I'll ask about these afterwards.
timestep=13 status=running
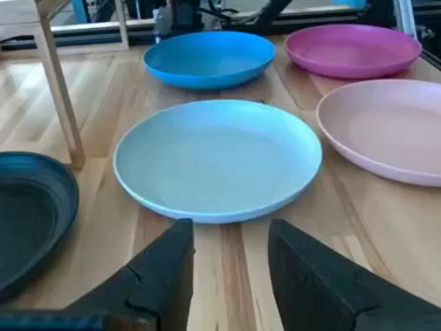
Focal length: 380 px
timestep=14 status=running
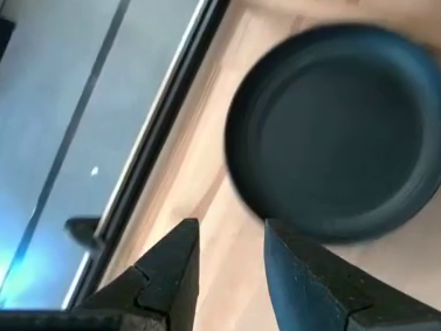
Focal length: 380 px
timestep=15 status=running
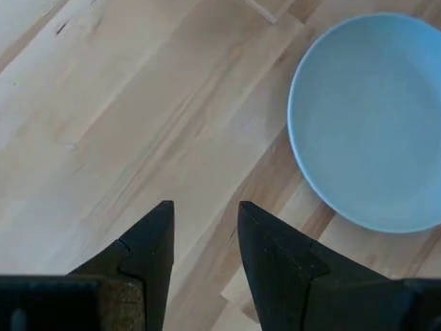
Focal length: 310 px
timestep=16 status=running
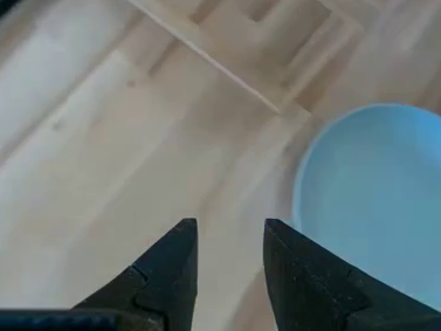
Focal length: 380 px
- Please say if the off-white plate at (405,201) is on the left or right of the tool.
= right
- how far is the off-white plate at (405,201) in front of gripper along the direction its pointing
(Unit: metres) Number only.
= 0.221
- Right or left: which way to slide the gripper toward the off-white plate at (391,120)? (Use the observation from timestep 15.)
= right
